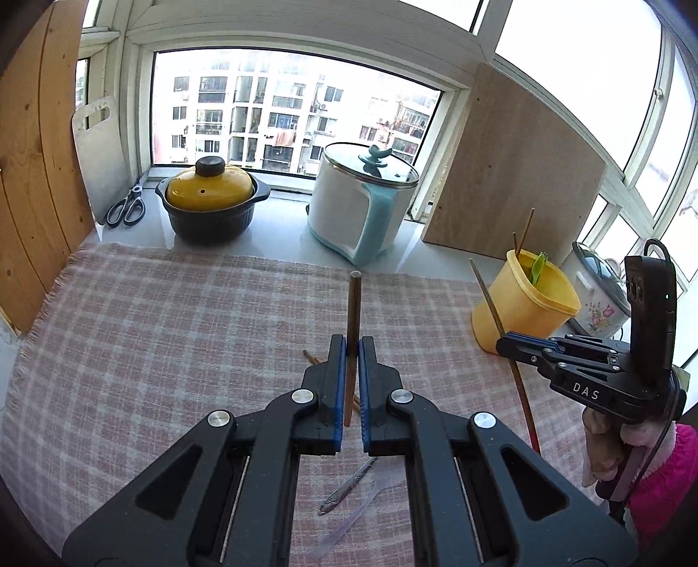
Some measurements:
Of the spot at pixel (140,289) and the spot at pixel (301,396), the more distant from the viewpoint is the spot at pixel (140,289).
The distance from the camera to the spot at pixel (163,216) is 41 centimetres.
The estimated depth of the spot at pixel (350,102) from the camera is 48 centimetres.
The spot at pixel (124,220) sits 36 centimetres from the camera.
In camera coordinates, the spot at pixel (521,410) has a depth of 31 centimetres.
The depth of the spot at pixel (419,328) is 38 centimetres.
